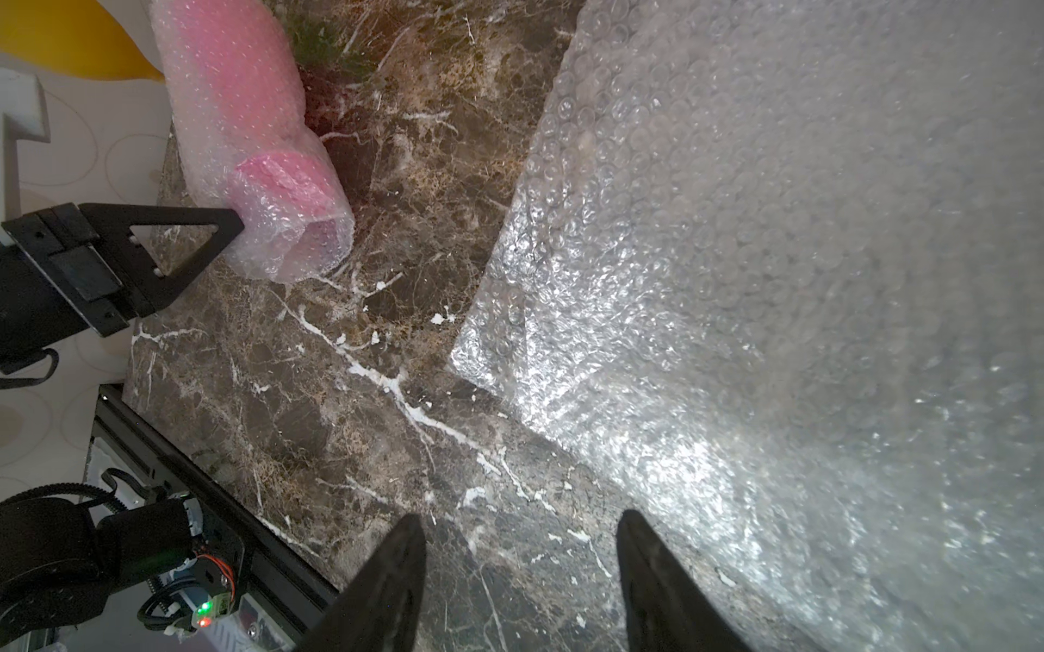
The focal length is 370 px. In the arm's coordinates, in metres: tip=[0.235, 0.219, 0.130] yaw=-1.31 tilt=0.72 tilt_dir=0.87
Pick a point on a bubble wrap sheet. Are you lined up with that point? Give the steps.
Bubble wrap sheet: at (756, 315)
Spot straight below the gripper: (616, 447)
Error right in the picture ≈ 0.065 m
Error up in the picture ≈ 0.061 m
Picture right, in the arm's axes = (cos(yaw), sin(yaw)) = (cos(-1.31), sin(-1.31)) = (0.258, -0.966)
Picture up, in the arm's axes = (-sin(yaw), cos(yaw)) = (0.966, 0.258)
Move = error right × picture right + error up × picture up = 0.065 × (0.258, -0.966) + 0.061 × (0.966, 0.258) = (0.076, -0.047) m
Target = tip + move = (0.235, 0.219) + (0.076, -0.047) = (0.311, 0.172) m
Distance to move = √(0.076² + (-0.047)²) = 0.089 m
Lined up (within 0.02 m)? 0.089 ≥ 0.02, so no
